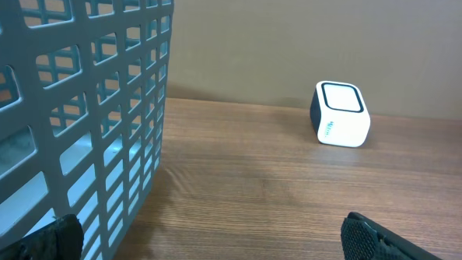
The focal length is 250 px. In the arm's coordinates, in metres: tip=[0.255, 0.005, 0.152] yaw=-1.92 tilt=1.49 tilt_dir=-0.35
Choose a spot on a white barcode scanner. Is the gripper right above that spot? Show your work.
White barcode scanner: pixel (340, 117)
Spot straight below the gripper: below the picture
Offset right in the picture: about 0.238 m
Offset up in the picture: about 0.349 m
Picture right, in the arm's axes = (cos(yaw), sin(yaw)) = (cos(-1.92), sin(-1.92)) = (-0.342, -0.940)
Picture up, in the arm's axes = (-sin(yaw), cos(yaw)) = (0.940, -0.342)
Move = offset right * picture right + offset up * picture up = 0.238 * (-0.342, -0.940) + 0.349 * (0.940, -0.342) = (0.247, -0.343) m
Goal = tip + move = (0.255, 0.005) + (0.247, -0.343) = (0.502, -0.338) m
Length of the move = sqrt(0.247^2 + (-0.343)^2) = 0.423 m
Lined up (within 0.02 m)? 0.423 >= 0.02, so no
